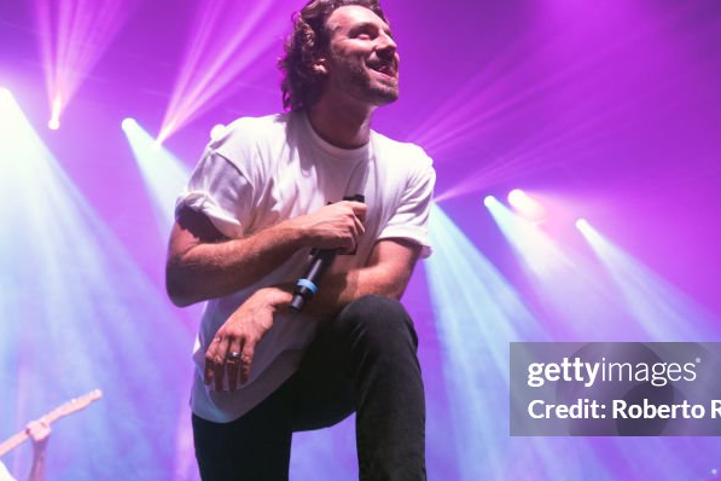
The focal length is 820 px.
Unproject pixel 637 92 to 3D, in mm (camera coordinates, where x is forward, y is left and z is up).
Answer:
(6534, -2215, 1183)

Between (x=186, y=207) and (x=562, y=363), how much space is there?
15.7 feet

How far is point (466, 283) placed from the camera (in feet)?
23.6

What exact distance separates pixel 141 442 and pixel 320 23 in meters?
4.56

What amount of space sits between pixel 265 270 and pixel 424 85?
5470 mm

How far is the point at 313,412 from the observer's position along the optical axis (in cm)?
160

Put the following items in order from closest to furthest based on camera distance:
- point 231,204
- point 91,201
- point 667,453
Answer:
point 231,204 → point 91,201 → point 667,453

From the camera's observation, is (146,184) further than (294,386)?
Yes

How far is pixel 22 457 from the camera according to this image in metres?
5.18

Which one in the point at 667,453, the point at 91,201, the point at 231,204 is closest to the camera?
the point at 231,204

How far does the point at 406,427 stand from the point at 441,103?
564 centimetres

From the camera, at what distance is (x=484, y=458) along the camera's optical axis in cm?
683

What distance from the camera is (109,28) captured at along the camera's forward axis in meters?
5.78

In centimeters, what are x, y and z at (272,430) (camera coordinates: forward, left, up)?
(160, 17, -37)

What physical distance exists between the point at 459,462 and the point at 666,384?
195 cm

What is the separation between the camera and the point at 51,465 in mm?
5480

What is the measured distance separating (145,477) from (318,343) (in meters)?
4.68

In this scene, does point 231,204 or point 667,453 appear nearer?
point 231,204

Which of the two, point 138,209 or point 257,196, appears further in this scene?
point 138,209

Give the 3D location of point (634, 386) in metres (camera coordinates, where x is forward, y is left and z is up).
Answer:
(5.58, -1.88, -1.00)

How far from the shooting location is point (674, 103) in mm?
6619

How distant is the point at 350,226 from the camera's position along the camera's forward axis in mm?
1509

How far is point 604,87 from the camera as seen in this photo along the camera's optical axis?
6501mm
